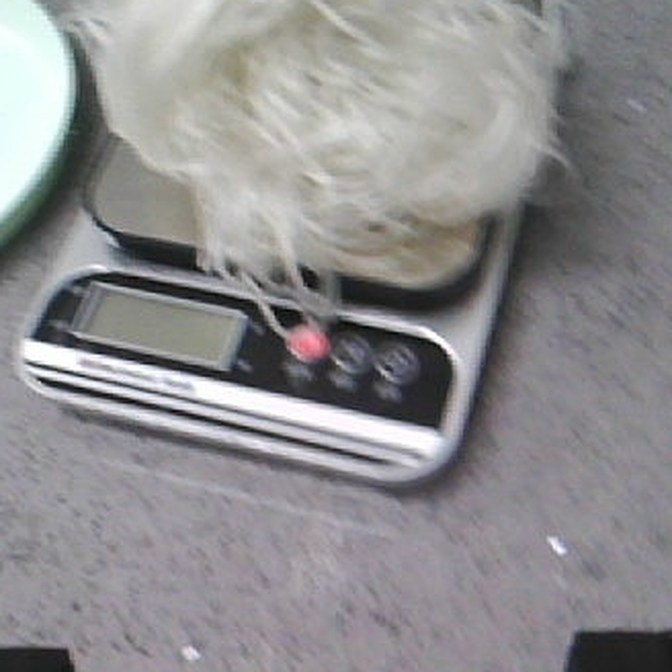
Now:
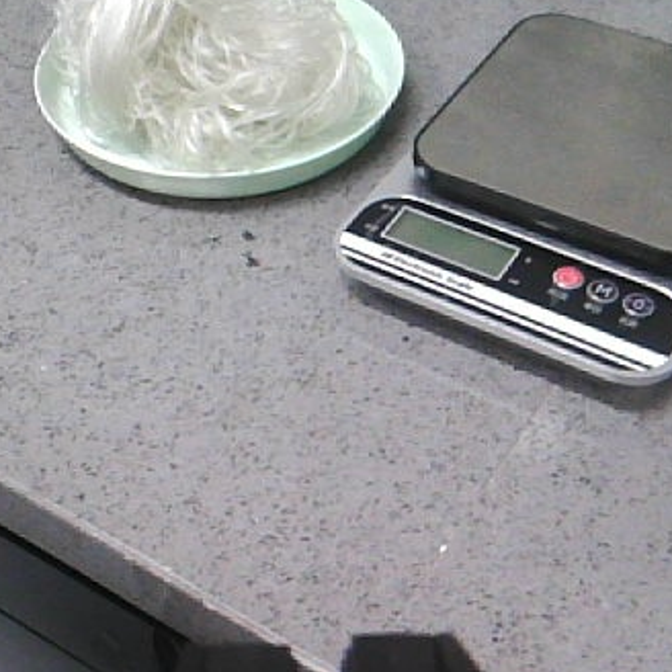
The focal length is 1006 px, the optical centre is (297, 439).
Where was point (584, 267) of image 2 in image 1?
[325, 323]
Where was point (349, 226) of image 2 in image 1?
[35, 329]
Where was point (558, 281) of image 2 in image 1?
[297, 353]
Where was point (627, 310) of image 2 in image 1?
[385, 375]
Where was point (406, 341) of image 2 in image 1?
[141, 464]
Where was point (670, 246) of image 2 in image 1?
[421, 281]
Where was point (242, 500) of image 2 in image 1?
out of view
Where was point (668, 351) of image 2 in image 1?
[442, 423]
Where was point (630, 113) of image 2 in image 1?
hidden
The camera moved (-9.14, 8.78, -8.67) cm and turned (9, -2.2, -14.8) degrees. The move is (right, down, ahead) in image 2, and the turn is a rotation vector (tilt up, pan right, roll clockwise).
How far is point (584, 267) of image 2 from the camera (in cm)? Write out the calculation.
Match in image 1: (325, 323)
Lens distortion: small
Corrected for the turn = (325, 323) rotated by (-9, 2.2, 14.8) degrees = (371, 496)
Parallax in y = 496 - 267 = 229 px
Pixels from centre = 496 - 439 = 57 px
Depth = (focal length × move down - pixels from centre × move ahead) / parallax = (1006 × 8.78 - 57 × (-8.67)) / 229 = (8832.68 - (-494.19)) / 229 = 9326.87 / 229 = 40.7 cm
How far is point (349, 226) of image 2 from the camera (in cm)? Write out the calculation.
Match in image 1: (35, 329)
Lens distortion: small
Corrected for the turn = (35, 329) rotated by (-9, 2.2, 14.8) degrees = (94, 429)
Parallax in x = 94 - 349 = -255 px
Pixels from centre = 94 - 297 = -203 px
Depth = (focal length × move right - pixels from centre × move ahead) / parallax = (1006 × (-9.14) - (-203) × (-8.67)) / (-255) = (-9194.84 - 1760.01) / (-255) = -10954.85 / (-255) = 43.0 cm
